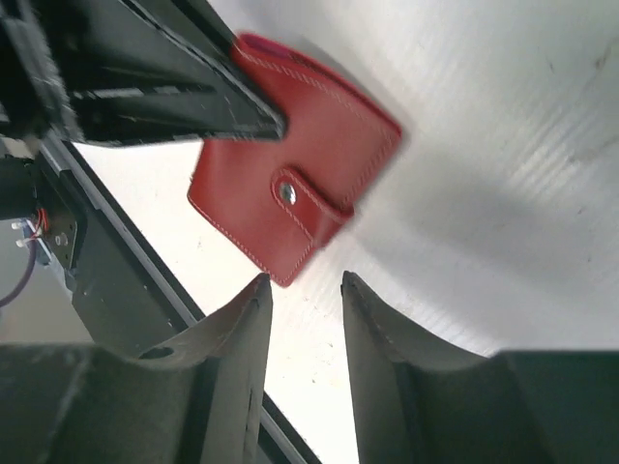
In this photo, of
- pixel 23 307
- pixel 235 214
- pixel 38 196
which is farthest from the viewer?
pixel 23 307

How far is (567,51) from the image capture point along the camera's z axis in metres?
0.122

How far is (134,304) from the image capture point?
317 mm

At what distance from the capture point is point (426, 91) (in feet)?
0.492

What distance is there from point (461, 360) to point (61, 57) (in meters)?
0.145

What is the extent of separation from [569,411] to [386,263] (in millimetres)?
146

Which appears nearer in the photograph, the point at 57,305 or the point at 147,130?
the point at 147,130

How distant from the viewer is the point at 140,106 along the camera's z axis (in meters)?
0.146

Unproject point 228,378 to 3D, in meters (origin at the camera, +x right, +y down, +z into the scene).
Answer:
(-0.016, 0.029, 0.074)

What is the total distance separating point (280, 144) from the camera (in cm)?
16.9

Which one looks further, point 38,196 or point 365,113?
point 38,196

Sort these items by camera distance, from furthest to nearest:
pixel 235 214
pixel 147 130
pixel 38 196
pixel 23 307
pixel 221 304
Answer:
pixel 23 307 → pixel 38 196 → pixel 221 304 → pixel 235 214 → pixel 147 130

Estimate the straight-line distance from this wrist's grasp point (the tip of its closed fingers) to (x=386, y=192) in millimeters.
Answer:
53

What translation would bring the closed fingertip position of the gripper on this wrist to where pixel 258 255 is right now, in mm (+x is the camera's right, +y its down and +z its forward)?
(-26, -4, 60)

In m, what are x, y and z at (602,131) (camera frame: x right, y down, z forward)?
(0.093, -0.031, 0.120)

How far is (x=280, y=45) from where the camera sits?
6.01 inches

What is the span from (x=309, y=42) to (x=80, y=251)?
307 mm

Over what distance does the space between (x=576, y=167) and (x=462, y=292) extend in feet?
0.200

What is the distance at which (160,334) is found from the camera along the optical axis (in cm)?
30.0

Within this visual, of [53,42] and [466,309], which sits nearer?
[53,42]

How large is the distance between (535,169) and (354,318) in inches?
3.26

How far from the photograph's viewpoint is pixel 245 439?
9.2 cm

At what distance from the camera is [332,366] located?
210mm

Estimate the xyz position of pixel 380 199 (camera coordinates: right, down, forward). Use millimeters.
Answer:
(32, -14, 171)

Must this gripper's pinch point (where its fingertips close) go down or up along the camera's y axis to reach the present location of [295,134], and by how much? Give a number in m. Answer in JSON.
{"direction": "up", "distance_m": 0.059}

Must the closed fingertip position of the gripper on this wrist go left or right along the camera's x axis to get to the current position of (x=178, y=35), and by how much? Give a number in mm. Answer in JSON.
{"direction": "left", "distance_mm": 43}

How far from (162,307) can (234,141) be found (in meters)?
0.173
